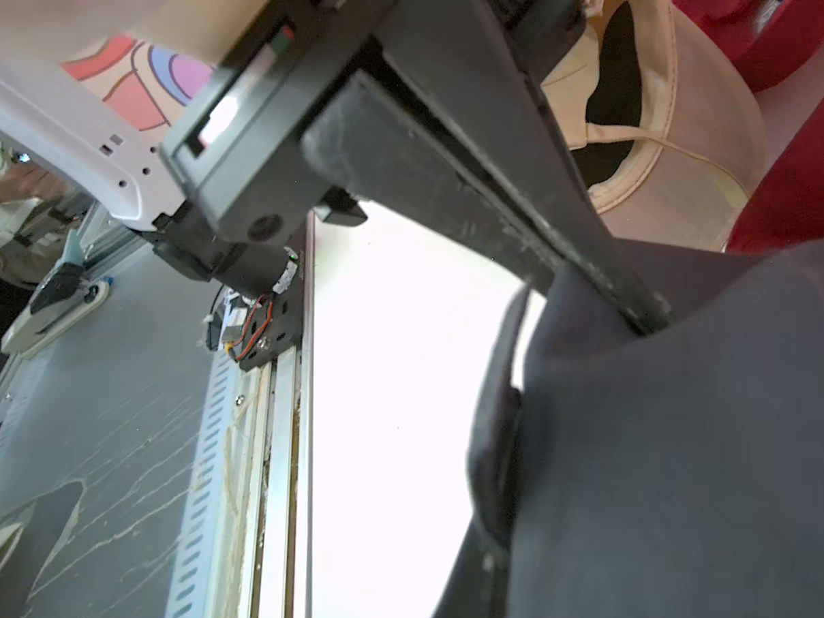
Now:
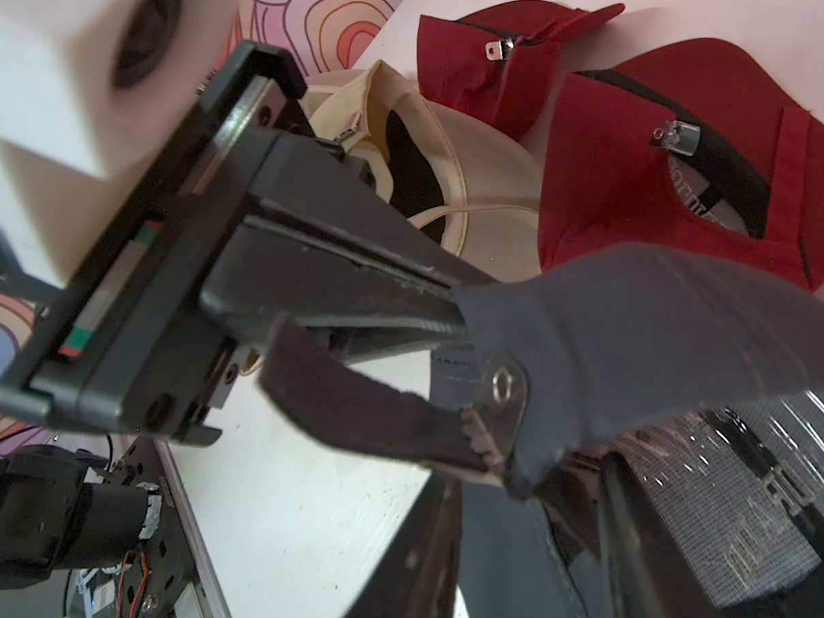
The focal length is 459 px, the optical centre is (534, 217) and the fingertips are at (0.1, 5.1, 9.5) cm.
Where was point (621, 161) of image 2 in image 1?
out of view
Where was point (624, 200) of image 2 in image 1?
out of view
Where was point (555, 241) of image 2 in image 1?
[761, 229]
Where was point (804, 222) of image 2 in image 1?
out of view
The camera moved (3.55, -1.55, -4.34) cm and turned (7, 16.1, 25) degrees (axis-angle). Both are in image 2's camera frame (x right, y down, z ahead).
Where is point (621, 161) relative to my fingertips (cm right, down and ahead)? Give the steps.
In image 1: out of view, so can't triangulate
Estimated depth ≈ 31.1 cm
Right of the camera ≈ 6.0 cm
Down from the camera ≈ -3.5 cm
From the fingertips = (right, down, depth) − fingertips = (6.0, -3.5, 31.1) − (0.1, 5.1, 9.5) = (5.9, -8.6, 21.6) cm
Is that point where the fingertips would close? no
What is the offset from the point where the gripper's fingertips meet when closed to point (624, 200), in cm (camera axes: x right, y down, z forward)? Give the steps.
In image 1: out of view, so can't triangulate
Estimated depth ≈ 32.1 cm
Right of the camera = (x − centre x) × depth ÷ focal length = (624 − 534) × 32.1 ÷ 459 = 6.3 cm
Down from the camera = (y − centre y) × depth ÷ focal length = (200 − 217) × 32.1 ÷ 459 = -1.2 cm
From the fingertips = (right, down, depth) − fingertips = (6.3, -1.2, 32.1) − (0.1, 5.1, 9.5) = (6.2, -6.3, 22.6) cm
Is that point where the fingertips would close? no
